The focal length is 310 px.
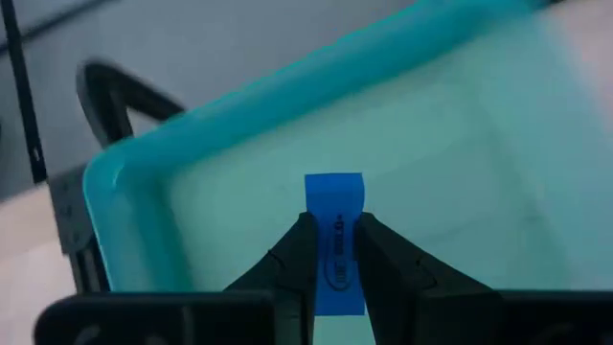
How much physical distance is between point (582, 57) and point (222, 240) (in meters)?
0.27

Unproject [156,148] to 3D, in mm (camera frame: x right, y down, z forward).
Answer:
(-99, -18, 200)

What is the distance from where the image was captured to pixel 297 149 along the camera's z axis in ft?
0.73

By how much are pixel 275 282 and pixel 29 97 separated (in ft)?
6.03

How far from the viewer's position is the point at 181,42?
4.116ft

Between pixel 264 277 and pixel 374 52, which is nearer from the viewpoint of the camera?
pixel 264 277

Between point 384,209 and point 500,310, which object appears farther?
point 384,209

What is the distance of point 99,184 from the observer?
18.8 centimetres

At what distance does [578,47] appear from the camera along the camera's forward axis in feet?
0.65

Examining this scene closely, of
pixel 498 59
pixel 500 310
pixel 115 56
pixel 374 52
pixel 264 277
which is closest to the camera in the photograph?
pixel 500 310

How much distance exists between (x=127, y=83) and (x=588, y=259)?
346 mm

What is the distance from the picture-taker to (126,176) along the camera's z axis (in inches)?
8.05

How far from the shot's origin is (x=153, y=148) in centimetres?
19.9

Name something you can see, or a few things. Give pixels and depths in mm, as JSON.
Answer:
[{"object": "blue eraser", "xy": [334, 203], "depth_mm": 98}]

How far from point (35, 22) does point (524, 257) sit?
199.7cm

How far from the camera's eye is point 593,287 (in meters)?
0.18

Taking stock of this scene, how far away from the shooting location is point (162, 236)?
8.69 inches

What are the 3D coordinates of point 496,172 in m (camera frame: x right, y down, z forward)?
(0.121, -0.002, 0.198)
